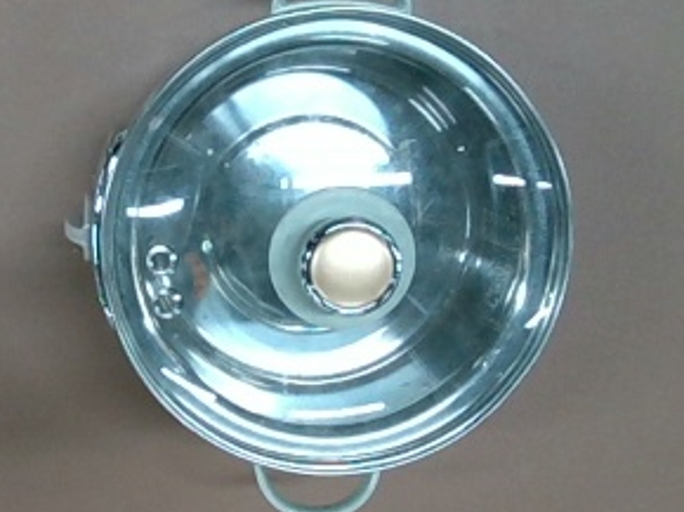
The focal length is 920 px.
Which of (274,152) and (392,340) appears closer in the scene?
(274,152)

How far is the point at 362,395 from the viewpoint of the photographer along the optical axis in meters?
0.518

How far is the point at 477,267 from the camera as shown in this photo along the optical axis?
0.512 m

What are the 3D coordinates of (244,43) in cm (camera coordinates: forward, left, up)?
(46.5, 5.1, 10.8)

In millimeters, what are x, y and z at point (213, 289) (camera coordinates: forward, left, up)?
(494, 71, -18)

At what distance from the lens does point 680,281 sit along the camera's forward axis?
64.7 centimetres

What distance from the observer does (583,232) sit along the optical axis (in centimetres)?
63.0

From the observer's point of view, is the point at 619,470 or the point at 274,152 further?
the point at 619,470

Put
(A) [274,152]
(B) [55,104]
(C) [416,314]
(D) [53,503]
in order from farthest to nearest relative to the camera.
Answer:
(D) [53,503], (B) [55,104], (C) [416,314], (A) [274,152]

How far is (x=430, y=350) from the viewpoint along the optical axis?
1.701 feet

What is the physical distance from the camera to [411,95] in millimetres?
489

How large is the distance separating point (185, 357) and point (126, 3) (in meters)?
0.230

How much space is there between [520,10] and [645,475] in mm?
326

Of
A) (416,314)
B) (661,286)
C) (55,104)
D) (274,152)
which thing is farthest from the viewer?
(661,286)

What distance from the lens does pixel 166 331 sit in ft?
1.592

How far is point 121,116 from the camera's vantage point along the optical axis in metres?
0.570

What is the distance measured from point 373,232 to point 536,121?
104 mm

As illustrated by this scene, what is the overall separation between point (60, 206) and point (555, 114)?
0.324m

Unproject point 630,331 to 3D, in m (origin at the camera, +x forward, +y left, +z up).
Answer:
(0.647, -0.189, -0.051)

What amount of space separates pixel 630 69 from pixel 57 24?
0.365 m

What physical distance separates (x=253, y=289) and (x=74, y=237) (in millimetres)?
152

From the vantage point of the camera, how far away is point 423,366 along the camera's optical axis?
0.518 m

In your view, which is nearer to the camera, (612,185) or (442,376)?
(442,376)
